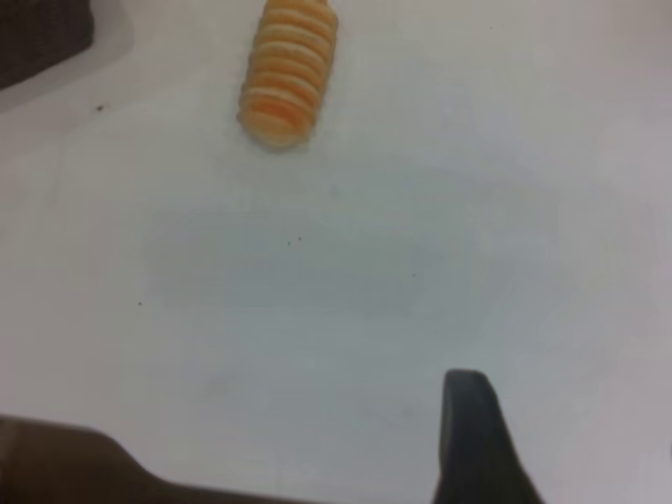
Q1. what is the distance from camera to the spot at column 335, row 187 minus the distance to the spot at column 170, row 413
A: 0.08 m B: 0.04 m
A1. A: 0.08 m

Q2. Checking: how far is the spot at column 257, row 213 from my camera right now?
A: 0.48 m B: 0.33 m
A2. A: 0.48 m

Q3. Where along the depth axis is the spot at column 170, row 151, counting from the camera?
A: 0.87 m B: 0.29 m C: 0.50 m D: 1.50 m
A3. C: 0.50 m

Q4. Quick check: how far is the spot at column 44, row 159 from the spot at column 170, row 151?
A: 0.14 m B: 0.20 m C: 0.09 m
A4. C: 0.09 m

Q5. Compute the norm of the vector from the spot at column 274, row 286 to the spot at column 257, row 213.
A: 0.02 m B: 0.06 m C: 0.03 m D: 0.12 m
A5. B: 0.06 m

